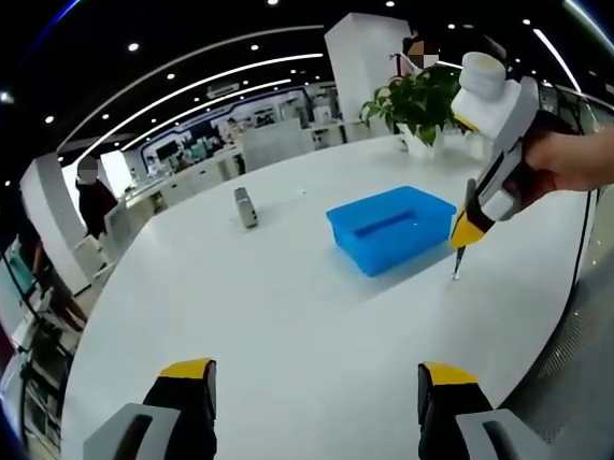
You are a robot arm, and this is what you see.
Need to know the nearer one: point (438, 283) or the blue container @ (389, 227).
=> Point (438, 283).
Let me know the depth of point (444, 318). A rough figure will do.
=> About 20 cm.
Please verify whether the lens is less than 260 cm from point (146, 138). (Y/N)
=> N.
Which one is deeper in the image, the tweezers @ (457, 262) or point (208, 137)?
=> Point (208, 137).
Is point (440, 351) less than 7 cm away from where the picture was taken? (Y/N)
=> N.
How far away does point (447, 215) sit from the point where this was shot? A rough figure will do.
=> About 28 cm.
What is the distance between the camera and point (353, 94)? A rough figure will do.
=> About 305 cm.
